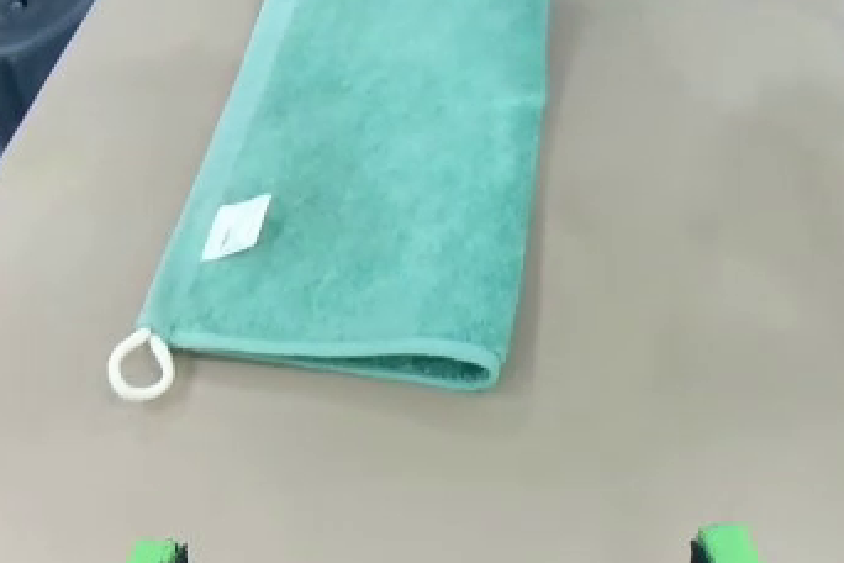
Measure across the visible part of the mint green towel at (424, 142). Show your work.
Physical span: about 16.9 cm
Endpoints: (222, 115), (535, 158)
Apparent span = sqrt((535 - 222)^2 + (158 - 115)^2) = 316 px
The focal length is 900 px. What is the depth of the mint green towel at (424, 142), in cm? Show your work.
Depth = focal length * physical span / apparent span = 900 * 16.9 / 316 = 48.1 cm
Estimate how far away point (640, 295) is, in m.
0.41
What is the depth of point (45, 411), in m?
0.36
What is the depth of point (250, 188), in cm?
43.4
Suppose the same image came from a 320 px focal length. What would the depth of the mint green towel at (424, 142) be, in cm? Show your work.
Depth = focal length * physical span / apparent span = 320 * 16.9 / 316 = 17.1 cm
